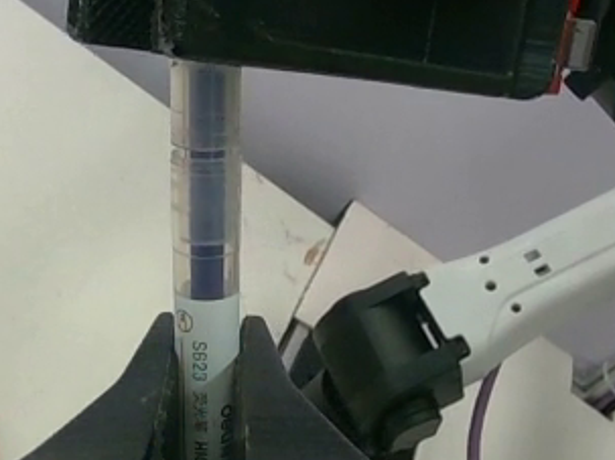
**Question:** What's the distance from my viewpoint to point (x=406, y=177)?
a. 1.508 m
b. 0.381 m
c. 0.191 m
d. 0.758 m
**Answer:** d

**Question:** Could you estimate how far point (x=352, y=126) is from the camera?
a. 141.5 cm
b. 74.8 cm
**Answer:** b

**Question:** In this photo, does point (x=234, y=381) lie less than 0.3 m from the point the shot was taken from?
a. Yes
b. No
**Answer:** a

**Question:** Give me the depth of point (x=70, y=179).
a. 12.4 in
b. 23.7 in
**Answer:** b

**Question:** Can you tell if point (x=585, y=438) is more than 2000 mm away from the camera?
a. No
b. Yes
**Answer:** a

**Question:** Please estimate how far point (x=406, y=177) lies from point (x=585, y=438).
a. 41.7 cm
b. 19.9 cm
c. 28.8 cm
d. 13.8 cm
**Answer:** c

